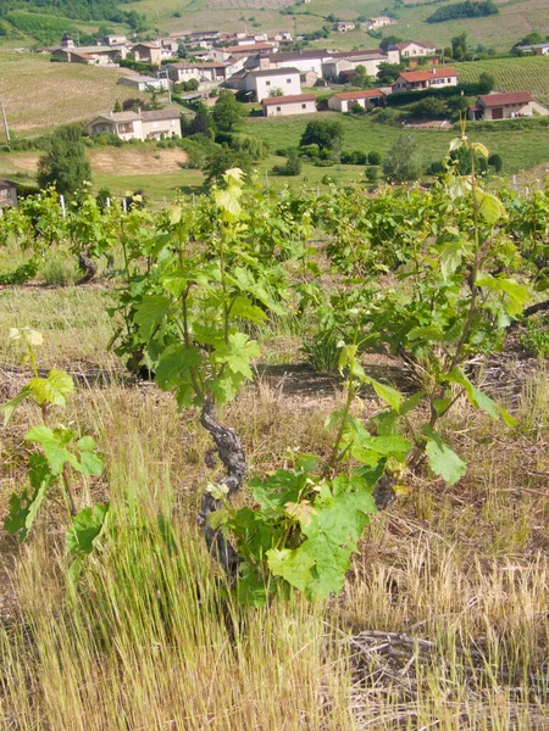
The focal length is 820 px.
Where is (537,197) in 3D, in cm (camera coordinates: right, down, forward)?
(206, -132, 639)

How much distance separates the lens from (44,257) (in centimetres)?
1030

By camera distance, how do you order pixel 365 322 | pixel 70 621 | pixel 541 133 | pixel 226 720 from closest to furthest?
pixel 226 720
pixel 70 621
pixel 365 322
pixel 541 133

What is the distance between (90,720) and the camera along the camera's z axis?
2.11m

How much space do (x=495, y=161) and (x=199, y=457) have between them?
4444 centimetres

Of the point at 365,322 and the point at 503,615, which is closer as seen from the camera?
the point at 503,615

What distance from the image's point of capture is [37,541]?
2.91 metres

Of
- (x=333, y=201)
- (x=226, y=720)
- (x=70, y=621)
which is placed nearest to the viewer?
(x=226, y=720)

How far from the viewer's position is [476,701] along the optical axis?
2160mm

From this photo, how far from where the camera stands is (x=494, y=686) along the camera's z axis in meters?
2.02

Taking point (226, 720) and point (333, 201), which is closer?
point (226, 720)

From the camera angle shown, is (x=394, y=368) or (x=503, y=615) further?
(x=394, y=368)

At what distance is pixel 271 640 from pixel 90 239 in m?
7.24

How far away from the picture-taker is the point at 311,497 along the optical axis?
243 cm

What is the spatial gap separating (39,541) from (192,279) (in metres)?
1.10

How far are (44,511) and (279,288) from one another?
10.1ft

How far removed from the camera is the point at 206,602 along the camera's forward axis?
92.8 inches

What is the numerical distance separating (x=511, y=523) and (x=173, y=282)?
5.05ft

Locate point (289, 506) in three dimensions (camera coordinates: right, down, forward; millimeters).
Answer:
(40, 368, 2127)

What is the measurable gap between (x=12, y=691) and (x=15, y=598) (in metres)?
0.54

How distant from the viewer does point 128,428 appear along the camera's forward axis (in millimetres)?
3543

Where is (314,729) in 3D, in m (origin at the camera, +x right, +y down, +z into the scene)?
(0.10, 0.92, 2.06)

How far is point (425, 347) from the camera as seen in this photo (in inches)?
153
